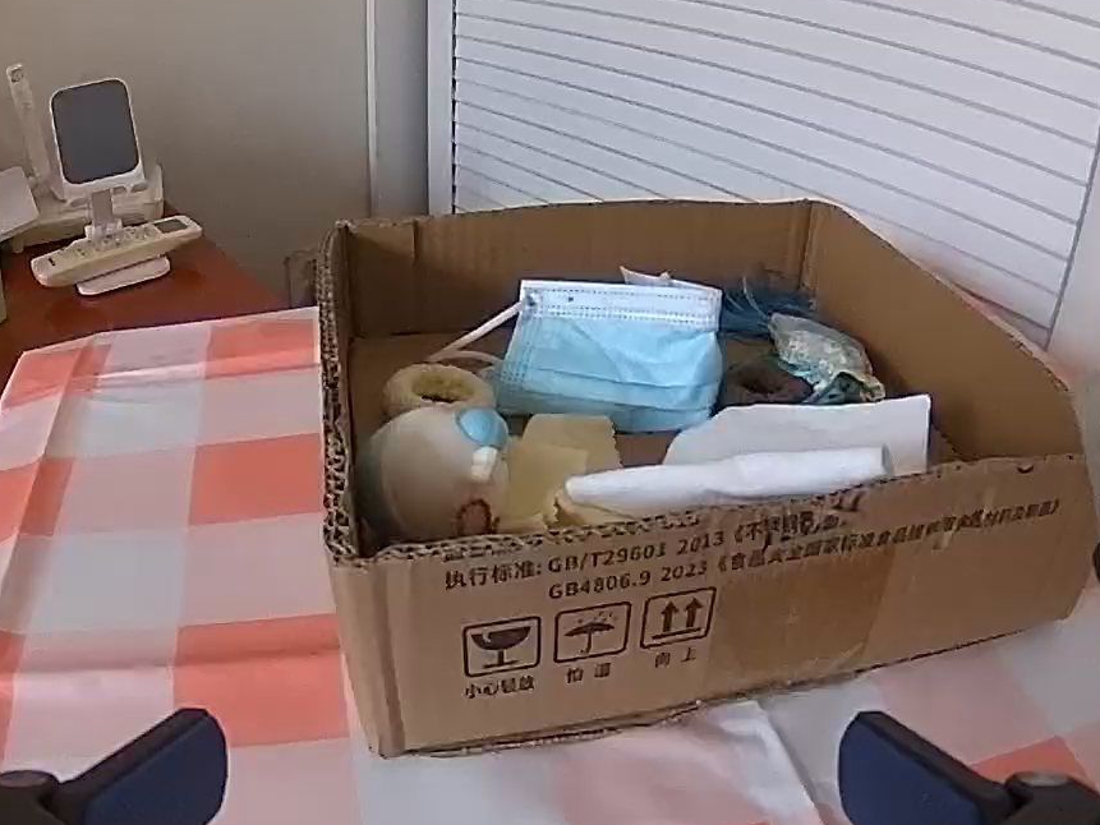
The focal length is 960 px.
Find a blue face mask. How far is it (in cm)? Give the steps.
Location: (631, 353)
Endpoints: (505, 355), (722, 359)
Apparent size = sqrt((722 - 505)^2 + (359 - 355)^2) = 217 px
True size ≈ 8.8 cm
Distance from the camera = focal length * true size / apparent size = 960 * 8.8 / 217 = 38.9 cm
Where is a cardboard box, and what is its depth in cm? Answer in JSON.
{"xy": [567, 630], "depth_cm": 24.8}
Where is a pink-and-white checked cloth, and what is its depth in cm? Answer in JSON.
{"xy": [134, 549], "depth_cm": 33.9}
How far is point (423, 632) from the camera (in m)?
0.237
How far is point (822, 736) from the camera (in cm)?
27.7
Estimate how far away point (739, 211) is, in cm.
45.9
